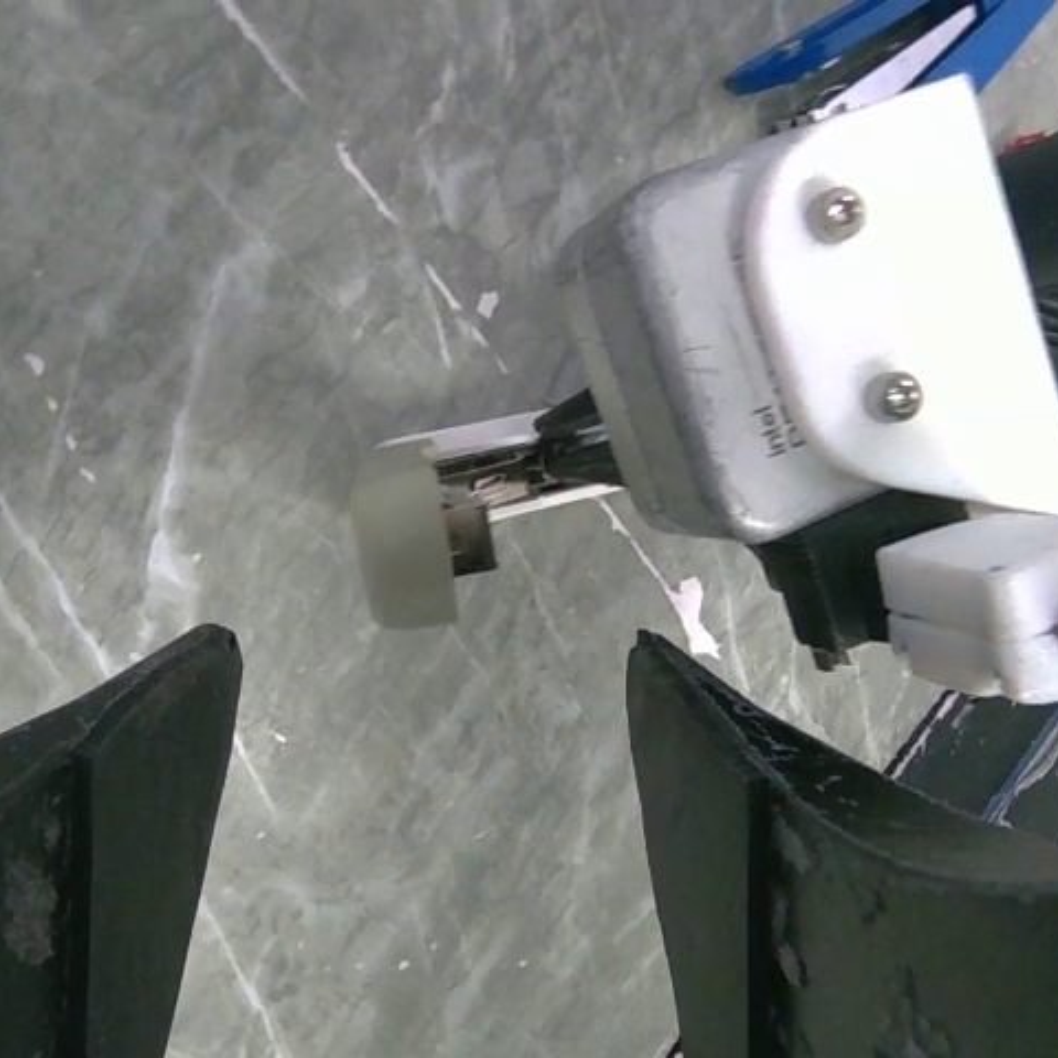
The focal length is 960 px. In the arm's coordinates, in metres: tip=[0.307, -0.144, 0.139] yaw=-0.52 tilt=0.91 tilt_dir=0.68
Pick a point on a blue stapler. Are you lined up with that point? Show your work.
Blue stapler: pixel (882, 45)
Spot straight below the gripper: (252, 568)
Error right in the picture: about 0.204 m
Error up in the picture: about 0.172 m
Picture right, in the arm's axes = (cos(yaw), sin(yaw)) = (cos(-0.52), sin(-0.52)) = (0.868, -0.497)
Picture up, in the arm's axes = (-sin(yaw), cos(yaw)) = (0.497, 0.868)
Move = error right * picture right + error up * picture up = 0.204 * (0.868, -0.497) + 0.172 * (0.497, 0.868) = (0.263, 0.048) m
Target = tip + move = (0.307, -0.144) + (0.263, 0.048) = (0.570, -0.096) m
Length of the move = sqrt(0.263^2 + 0.048^2) = 0.267 m
Lined up (within 0.02 m)? 0.267 >= 0.02, so no
